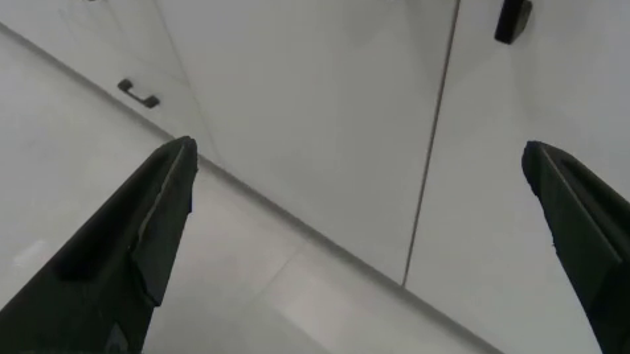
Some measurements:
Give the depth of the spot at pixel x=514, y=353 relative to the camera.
0.621 m.
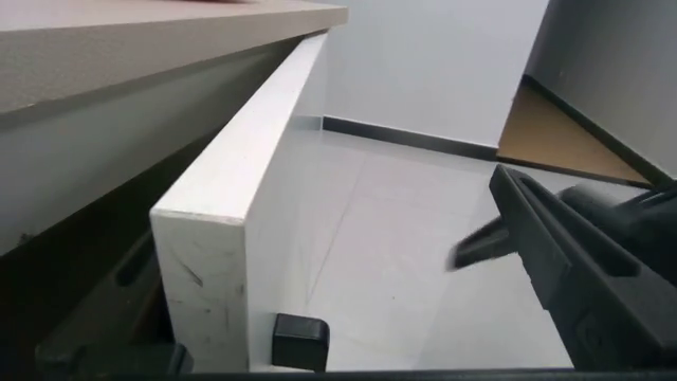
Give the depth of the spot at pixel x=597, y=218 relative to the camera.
0.178 m.
